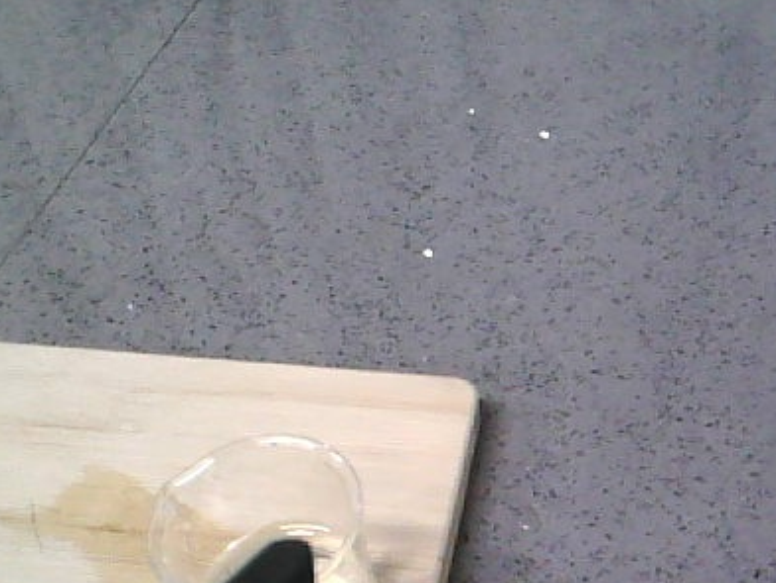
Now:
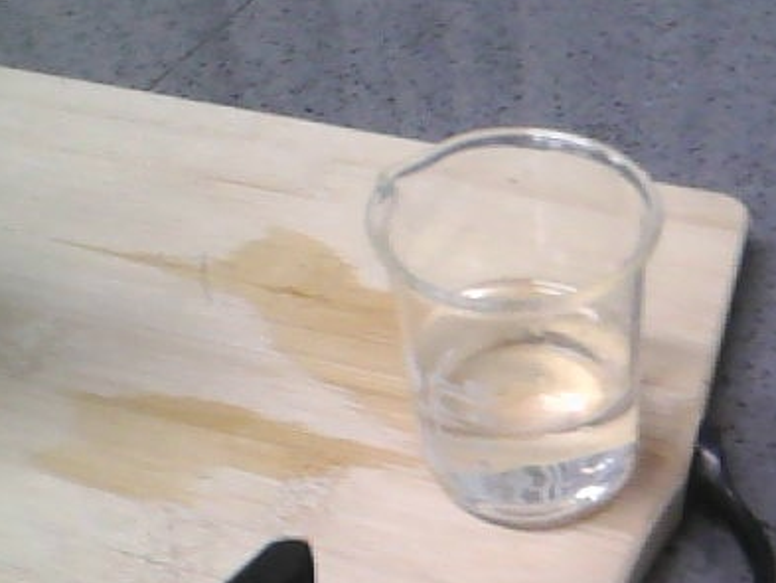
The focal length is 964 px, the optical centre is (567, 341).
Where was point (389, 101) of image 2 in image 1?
[182, 301]
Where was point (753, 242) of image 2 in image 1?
[489, 406]
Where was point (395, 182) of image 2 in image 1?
[164, 497]
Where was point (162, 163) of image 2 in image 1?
out of view
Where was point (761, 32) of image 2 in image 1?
[498, 188]
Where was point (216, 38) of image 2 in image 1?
[19, 251]
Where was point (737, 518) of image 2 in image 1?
out of view
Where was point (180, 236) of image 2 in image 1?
[9, 486]
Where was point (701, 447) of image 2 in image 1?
out of view
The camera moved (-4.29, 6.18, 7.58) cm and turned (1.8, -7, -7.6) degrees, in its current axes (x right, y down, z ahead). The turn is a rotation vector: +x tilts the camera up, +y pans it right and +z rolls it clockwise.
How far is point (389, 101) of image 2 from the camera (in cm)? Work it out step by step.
Same point in image 1: (182, 301)
Lens distortion: small
Corrected for the turn = (182, 301) rotated by (-1.8, 7, 7.6) degrees = (319, 291)
Shift in y = 291 − 101 = 190 px
Pixels from centre = 291 − 341 = -50 px
Depth = (focal length × move down − pixels from centre × move ahead) ÷ shift = (964 × 6.18 − (-50) × 7.58) ÷ 190 = (5957.52 − (-379)) ÷ 190 = 6336.52 ÷ 190 = 33.4 cm
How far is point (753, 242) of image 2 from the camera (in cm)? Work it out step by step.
Same point in image 1: (489, 406)
Lens distortion: small
Corrected for the turn = (489, 406) rotated by (-1.8, 7, 7.6) degrees = (597, 433)
Shift in y = 433 − 242 = 191 px
Pixels from centre = 433 − 341 = 92 px
Depth = (focal length × move down − pixels from centre × move ahead) ÷ shift = (964 × 6.18 − 92 × 7.58) ÷ 191 = (5957.52 − 697.36) ÷ 191 = 5260.16 ÷ 191 = 27.5 cm
